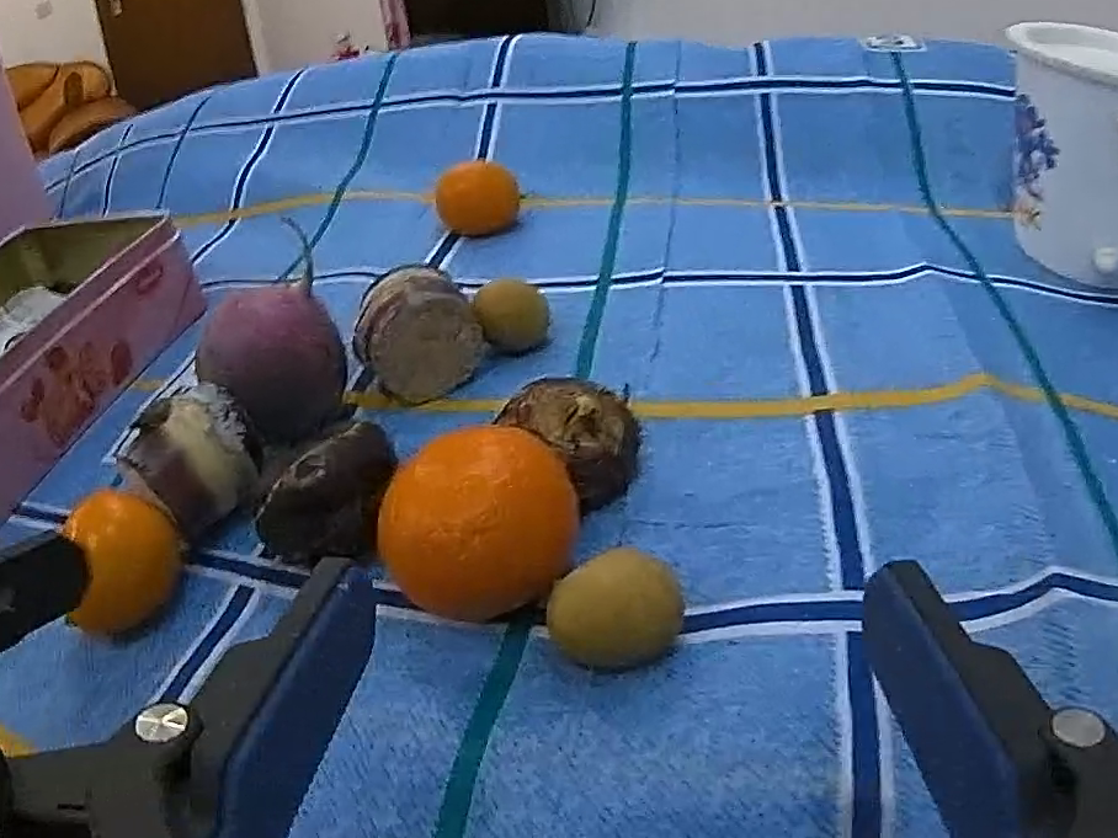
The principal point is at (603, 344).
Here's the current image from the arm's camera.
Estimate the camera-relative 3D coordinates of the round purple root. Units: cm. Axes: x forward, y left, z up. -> (21.3, 10.3, 0.3)
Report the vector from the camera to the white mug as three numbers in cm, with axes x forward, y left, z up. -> (24.0, -19.0, 8.0)
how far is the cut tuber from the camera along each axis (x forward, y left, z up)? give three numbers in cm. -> (23.5, 6.1, 1.0)
